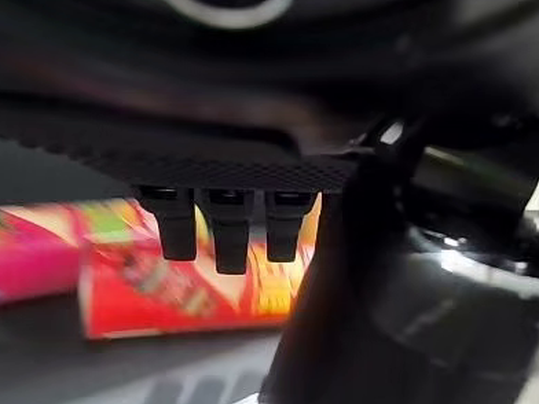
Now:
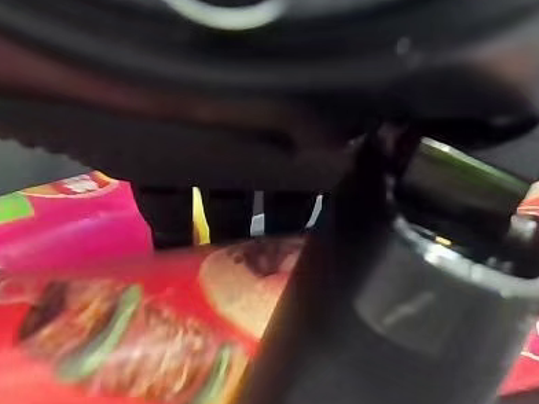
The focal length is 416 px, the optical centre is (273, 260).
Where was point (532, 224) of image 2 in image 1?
on the gripper
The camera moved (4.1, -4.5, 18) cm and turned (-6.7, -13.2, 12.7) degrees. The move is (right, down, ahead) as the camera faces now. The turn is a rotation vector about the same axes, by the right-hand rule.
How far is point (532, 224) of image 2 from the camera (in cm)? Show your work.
In image 1: it moves with the camera, so can't triangulate
Estimated depth ~ 5.9 cm
